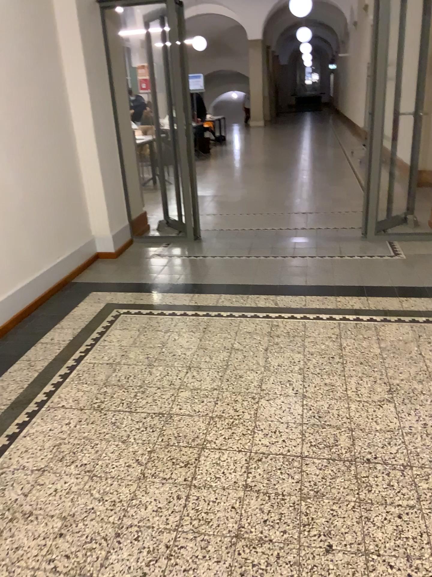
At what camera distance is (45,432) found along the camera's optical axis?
2104 millimetres

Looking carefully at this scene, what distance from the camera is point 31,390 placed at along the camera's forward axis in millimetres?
2424

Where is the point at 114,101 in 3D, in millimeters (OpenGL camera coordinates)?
(-948, 1705, -4523)

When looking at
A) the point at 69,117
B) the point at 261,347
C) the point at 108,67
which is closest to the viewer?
the point at 261,347

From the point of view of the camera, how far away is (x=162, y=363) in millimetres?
2600

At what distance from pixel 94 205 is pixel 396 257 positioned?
264 centimetres

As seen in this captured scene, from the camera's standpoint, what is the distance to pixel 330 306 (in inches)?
124

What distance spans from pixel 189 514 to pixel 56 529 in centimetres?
45

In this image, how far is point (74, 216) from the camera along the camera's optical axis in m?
4.16

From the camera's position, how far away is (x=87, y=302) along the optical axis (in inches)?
136

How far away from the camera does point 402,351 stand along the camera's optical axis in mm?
2562

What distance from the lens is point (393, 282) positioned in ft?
11.4

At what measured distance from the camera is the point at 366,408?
84.1 inches

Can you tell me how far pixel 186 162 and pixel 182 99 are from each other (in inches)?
22.4

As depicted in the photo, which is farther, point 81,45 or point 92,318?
point 81,45

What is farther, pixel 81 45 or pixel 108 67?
pixel 108 67

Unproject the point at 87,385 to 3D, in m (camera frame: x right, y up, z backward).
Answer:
(-0.65, -0.52, -2.43)

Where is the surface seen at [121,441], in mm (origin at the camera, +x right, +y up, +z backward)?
(-394, -672, -2018)

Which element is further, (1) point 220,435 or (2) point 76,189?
(2) point 76,189

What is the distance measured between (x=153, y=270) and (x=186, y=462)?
7.52ft

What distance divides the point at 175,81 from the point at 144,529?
3866 millimetres

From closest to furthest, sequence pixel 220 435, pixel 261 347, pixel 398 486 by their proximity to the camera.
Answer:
pixel 398 486
pixel 220 435
pixel 261 347

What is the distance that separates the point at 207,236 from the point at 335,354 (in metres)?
2.39
